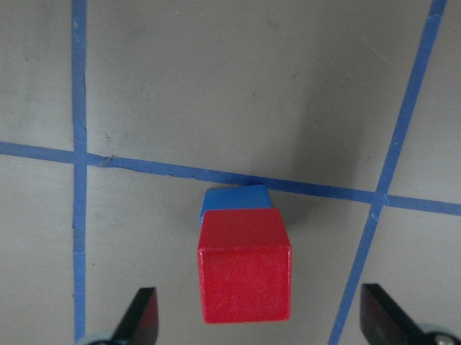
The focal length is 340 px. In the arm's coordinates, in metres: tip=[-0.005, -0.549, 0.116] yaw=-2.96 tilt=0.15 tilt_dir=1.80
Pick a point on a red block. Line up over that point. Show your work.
Red block: pixel (243, 253)
Spot straight below the gripper: (254, 273)
Offset right in the image: about -0.005 m
Offset up in the image: about 0.011 m
Image right, in the arm's axes = (cos(yaw), sin(yaw)) = (cos(-2.96), sin(-2.96)) = (-0.984, -0.181)
Image up, in the arm's axes = (-sin(yaw), cos(yaw)) = (0.181, -0.984)
Move = offset right * image right + offset up * image up = -0.005 * (-0.984, -0.181) + 0.011 * (0.181, -0.984) = (0.007, -0.010) m
New position = tip + move = (-0.005, -0.549) + (0.007, -0.010) = (0.002, -0.559) m
Distance to move = sqrt(0.007^2 + (-0.010)^2) = 0.012 m
Lined up to begin with (within 0.02 m)? 0.012 < 0.02, so yes
